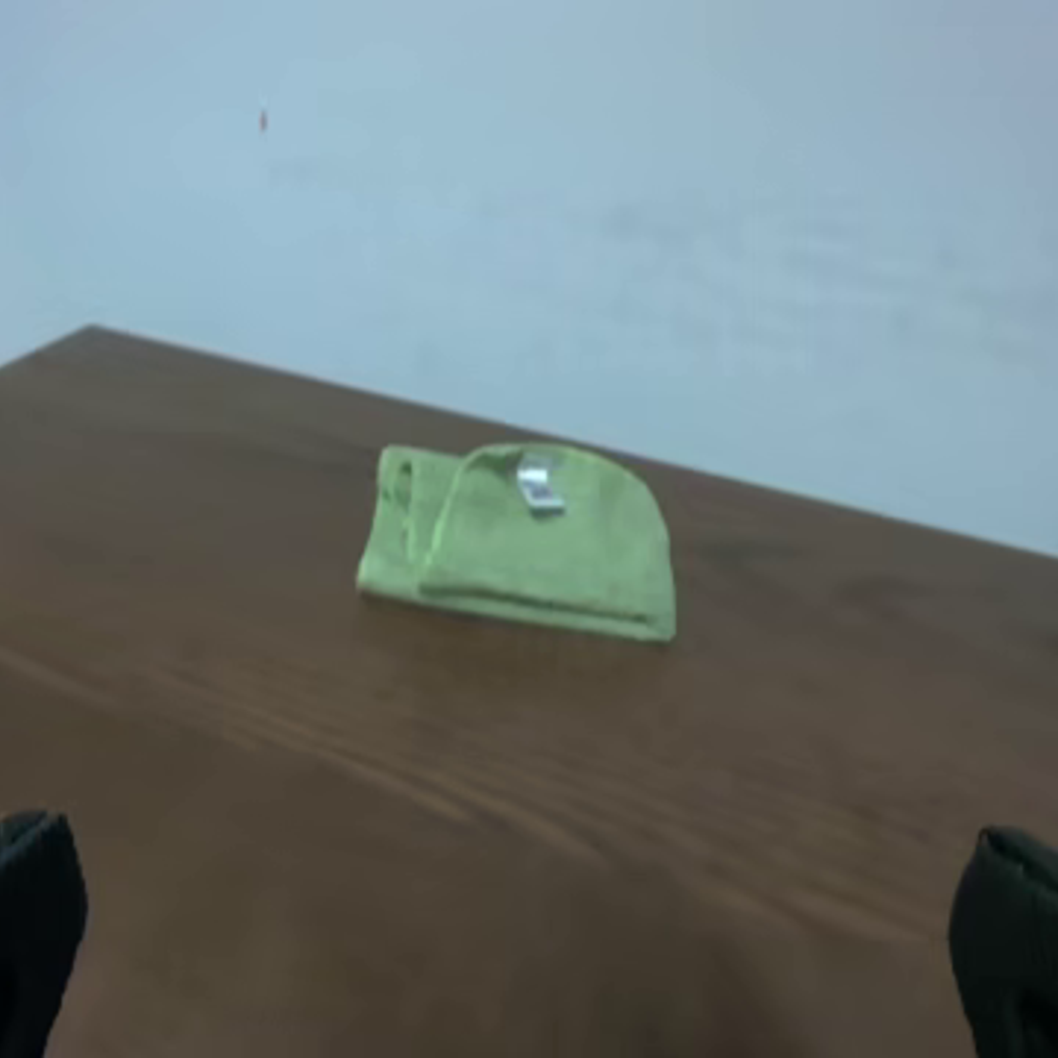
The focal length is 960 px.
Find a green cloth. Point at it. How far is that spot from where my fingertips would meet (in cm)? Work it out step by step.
Where the fingertips would meet: pixel (502, 868), depth ≈ 9.5 cm
Green cloth: pixel (483, 556), depth ≈ 49.1 cm
Forward = object depth - fingertip depth = 49.1 - 9.5 = 39.6 cm
Right of the fingertips ≈ -1.4 cm
Down from the fingertips ≈ -2.0 cm
Distance = √(forward² + right² + down²) = √(39.6² + (-1.4)² + (-2.0)²) = 39.7 cm
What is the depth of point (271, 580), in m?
0.51
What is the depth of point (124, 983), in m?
0.31
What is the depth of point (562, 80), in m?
0.60
